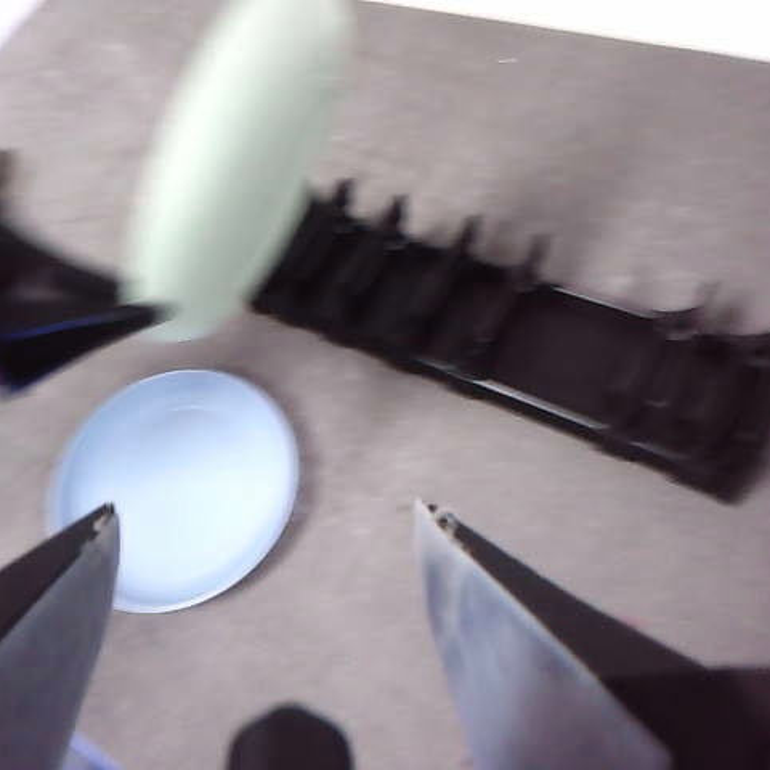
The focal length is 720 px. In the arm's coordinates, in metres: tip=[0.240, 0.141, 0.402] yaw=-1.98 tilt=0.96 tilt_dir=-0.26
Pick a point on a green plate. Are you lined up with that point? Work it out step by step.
Green plate: at (236, 159)
Going straight down, the gripper lands at: (399, 760)
Error right in the image ≈ -0.051 m
Error up in the image ≈ 0.257 m
Image right, in the arm's axes = (cos(yaw), sin(yaw)) = (cos(-1.98), sin(-1.98)) = (-0.398, -0.917)
Image up, in the arm's axes = (-sin(yaw), cos(yaw)) = (0.917, -0.398)
Move = error right * image right + error up * image up = -0.051 * (-0.398, -0.917) + 0.257 * (0.917, -0.398) = (0.256, -0.056) m
New position = tip + move = (0.240, 0.141) + (0.256, -0.056) = (0.496, 0.085) m
Distance to move = sqrt(0.256^2 + (-0.056)^2) = 0.262 m
Lined up (within 0.02 m)? 0.262 >= 0.02, so no
